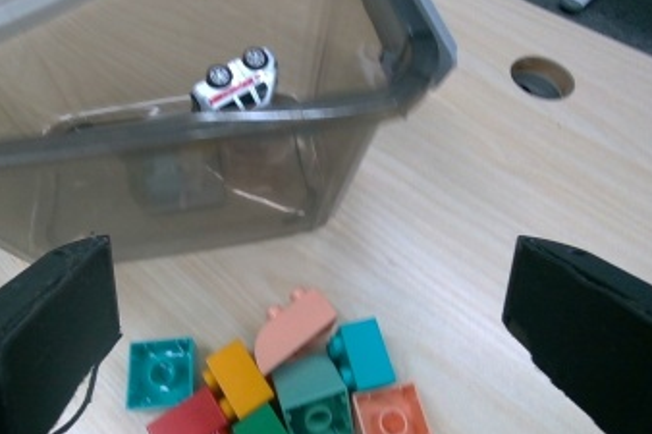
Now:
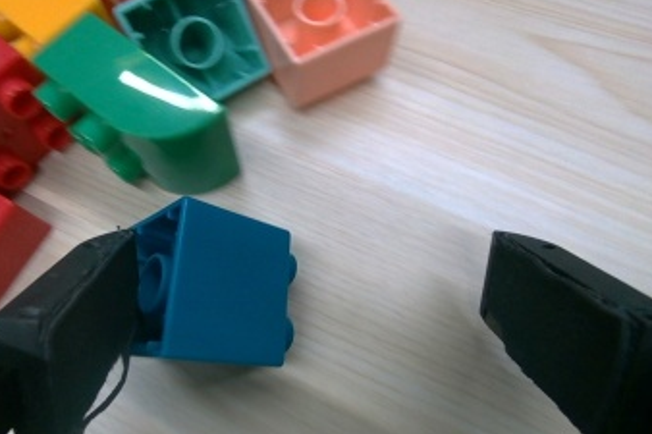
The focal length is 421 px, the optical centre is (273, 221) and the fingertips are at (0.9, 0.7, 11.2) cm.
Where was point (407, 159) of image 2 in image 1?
out of view
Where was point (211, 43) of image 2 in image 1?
[325, 419]
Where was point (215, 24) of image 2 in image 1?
[330, 411]
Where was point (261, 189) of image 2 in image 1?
out of view
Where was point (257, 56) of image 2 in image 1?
[349, 431]
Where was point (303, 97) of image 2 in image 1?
out of view
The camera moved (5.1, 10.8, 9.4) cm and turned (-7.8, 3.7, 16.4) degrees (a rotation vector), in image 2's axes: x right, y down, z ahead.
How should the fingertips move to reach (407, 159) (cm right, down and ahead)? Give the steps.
In image 1: out of view, so can't triangulate
Depth by eye ≈ 12.2 cm
Right of the camera = (x - centre x) × depth / focal length = (407 - 273) × 12.2 / 421 = 3.9 cm
Down from the camera = (y - centre y) × depth / focal length = (159 - 221) × 12.2 / 421 = -1.8 cm
Offset = (right, down, depth) - fingertips = (3.9, -1.8, 12.2) - (0.9, 0.7, 11.2) = (3.0, -2.5, 1.0) cm
Between the fingers? no
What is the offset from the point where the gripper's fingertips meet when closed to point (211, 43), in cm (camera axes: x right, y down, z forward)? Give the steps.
In image 1: (325, 419)
Lens distortion: small
With the camera's turn undone = (325, 419) rotated by (7.8, -3.7, -16.4) degrees = (339, 335)
Parallax in y = 335 - 43 = 292 px
Pixels from centre = 335 - 221 = 114 px
Depth = (focal length × move down - pixels from centre × move ahead) / parallax = (421 × 10.8 - 114 × 9.4) / 292 = (4546.8 - 1071.6) / 292 = 3475.2 / 292 = 11.9 cm
Right of the camera = (x - centre x) × depth / focal length = (211 - 273) × 11.9 / 421 = -1.8 cm
Down from the camera = (y - centre y) × depth / focal length = (43 - 221) × 11.9 / 421 = -5.0 cm
Offset = (right, down, depth) - fingertips = (-1.8, -5.0, 11.9) - (0.9, 0.7, 11.2) = (-2.7, -5.7, 0.7) cm
Between the fingers? no
